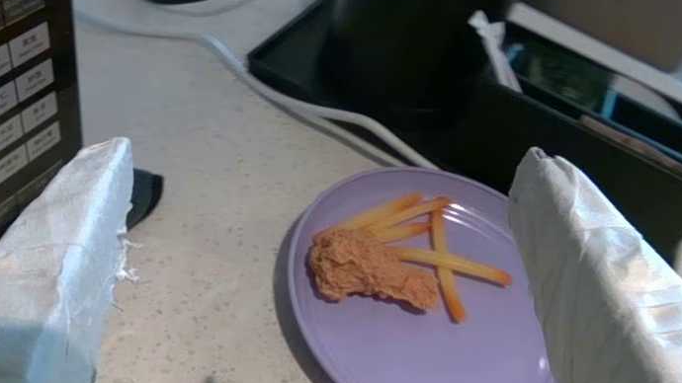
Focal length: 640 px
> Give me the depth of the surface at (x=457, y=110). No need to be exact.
About 47 centimeters from the camera.
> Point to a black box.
(x=604, y=118)
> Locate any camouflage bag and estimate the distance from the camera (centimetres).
No camouflage bag in view, so I can't say.
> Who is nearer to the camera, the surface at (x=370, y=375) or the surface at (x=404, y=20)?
The surface at (x=370, y=375) is the nearer one.
